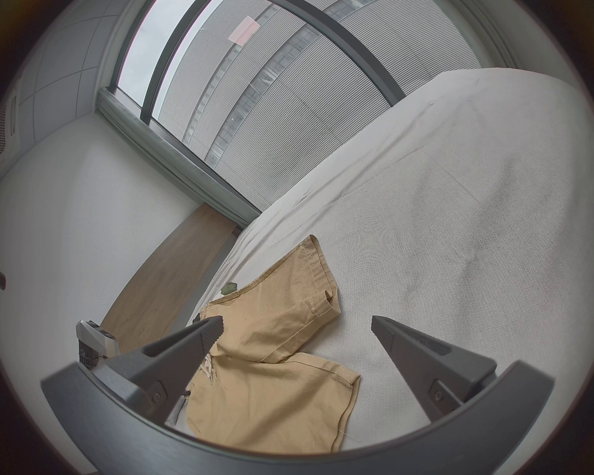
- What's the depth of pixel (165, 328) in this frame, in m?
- 0.738 m
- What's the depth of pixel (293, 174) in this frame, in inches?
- 49.0 in
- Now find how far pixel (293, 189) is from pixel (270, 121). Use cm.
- 55.2 cm
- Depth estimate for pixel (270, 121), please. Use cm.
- 98.5 cm
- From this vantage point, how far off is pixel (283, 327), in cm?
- 19.0 cm
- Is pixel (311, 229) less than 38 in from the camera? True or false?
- true
